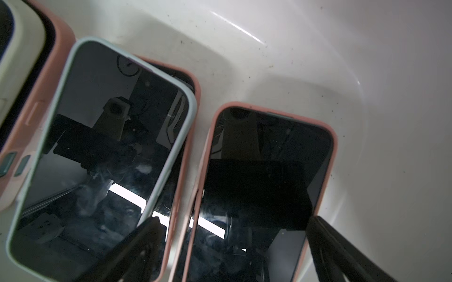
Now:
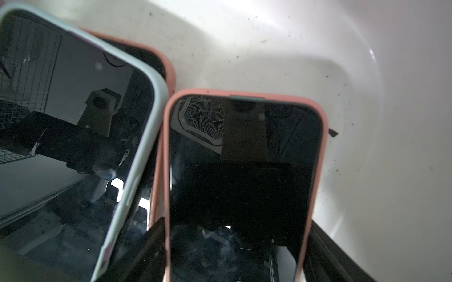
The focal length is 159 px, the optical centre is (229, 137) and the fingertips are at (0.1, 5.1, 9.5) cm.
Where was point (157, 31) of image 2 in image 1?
[186, 55]
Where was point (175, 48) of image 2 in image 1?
[199, 69]
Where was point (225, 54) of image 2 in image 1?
[239, 75]
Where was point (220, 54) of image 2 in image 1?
[235, 74]
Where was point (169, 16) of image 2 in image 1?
[196, 44]
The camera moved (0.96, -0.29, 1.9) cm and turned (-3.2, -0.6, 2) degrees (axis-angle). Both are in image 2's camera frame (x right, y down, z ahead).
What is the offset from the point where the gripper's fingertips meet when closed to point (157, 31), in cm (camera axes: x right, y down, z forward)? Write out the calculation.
Match in image 1: (186, 55)
Lens distortion: small
Without the rotation = (186, 55) rotated by (3.2, 0.6, -2) degrees = (183, 45)
Disparity in x = 183 - 157 = 26 px
Pixels from centre = 183 - 229 = -46 px
Depth = (focal length * move right - pixels from centre * move ahead) / disparity = (159 * 0.96 - (-46) * 1.9) / 26 = (152.64 - (-87.4)) / 26 = 240.04 / 26 = 9.2 cm
Right of the camera ~ -4.2 cm
Down from the camera ~ -5.8 cm
Offset = (right, down, depth) - fingertips = (-4.2, -5.8, 9.2) - (0.1, 5.1, 9.5) = (-4.3, -10.9, -0.3) cm
Between the fingers? no
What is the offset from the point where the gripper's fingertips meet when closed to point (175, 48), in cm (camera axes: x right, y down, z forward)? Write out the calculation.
Match in image 1: (199, 69)
Lens distortion: small
Without the rotation = (199, 69) rotated by (3.2, 0.6, -2) degrees = (197, 59)
Disparity in x = 197 - 175 = 22 px
Pixels from centre = 197 - 229 = -32 px
Depth = (focal length * move right - pixels from centre * move ahead) / disparity = (159 * 0.96 - (-32) * 1.9) / 22 = (152.64 - (-60.8)) / 22 = 213.44 / 22 = 9.7 cm
Right of the camera ~ -3.3 cm
Down from the camera ~ -5.1 cm
Offset = (right, down, depth) - fingertips = (-3.3, -5.1, 9.7) - (0.1, 5.1, 9.5) = (-3.4, -10.2, 0.2) cm
Between the fingers? no
